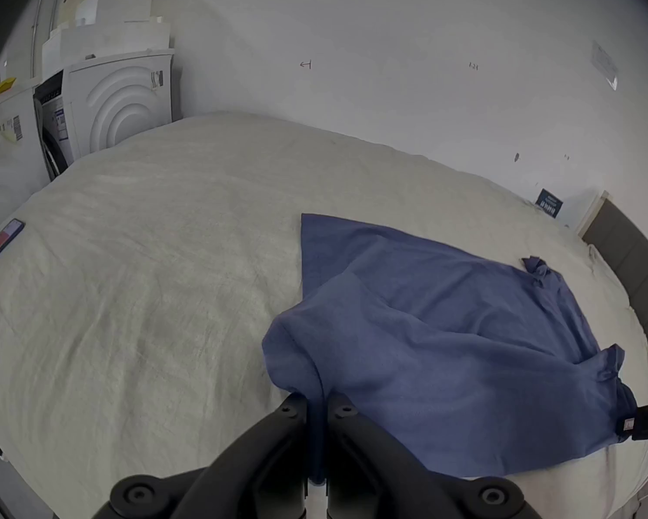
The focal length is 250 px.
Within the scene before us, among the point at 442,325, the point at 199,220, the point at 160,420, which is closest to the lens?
the point at 160,420

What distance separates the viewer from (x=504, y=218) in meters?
0.604

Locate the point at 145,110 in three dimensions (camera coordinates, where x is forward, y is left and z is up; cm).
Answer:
(72.7, 71.9, 64.4)

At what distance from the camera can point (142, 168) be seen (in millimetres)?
409

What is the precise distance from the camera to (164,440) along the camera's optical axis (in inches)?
4.86

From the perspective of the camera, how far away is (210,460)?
12.4cm

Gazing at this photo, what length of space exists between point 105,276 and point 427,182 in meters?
0.735

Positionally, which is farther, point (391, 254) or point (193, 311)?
point (391, 254)

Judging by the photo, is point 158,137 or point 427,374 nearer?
point 427,374

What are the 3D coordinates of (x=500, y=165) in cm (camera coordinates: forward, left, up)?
(89.6, -79.8, 45.0)

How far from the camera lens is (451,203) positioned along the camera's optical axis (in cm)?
55.4

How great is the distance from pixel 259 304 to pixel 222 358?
0.066 meters

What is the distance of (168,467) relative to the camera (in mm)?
109

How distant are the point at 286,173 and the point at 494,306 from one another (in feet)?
1.412

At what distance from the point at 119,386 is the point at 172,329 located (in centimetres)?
7.4

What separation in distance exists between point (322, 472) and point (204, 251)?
263 mm

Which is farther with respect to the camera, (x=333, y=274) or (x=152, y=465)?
(x=333, y=274)

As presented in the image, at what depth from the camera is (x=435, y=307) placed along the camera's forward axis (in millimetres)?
267

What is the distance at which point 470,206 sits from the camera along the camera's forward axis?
590mm

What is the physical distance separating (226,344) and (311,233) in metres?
0.185

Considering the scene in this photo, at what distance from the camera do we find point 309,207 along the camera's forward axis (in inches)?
15.06

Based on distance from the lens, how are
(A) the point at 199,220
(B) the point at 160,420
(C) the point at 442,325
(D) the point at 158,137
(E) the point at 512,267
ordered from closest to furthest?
(B) the point at 160,420
(C) the point at 442,325
(A) the point at 199,220
(E) the point at 512,267
(D) the point at 158,137

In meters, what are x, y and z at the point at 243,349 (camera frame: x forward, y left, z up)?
(0.196, 0.070, -0.077)
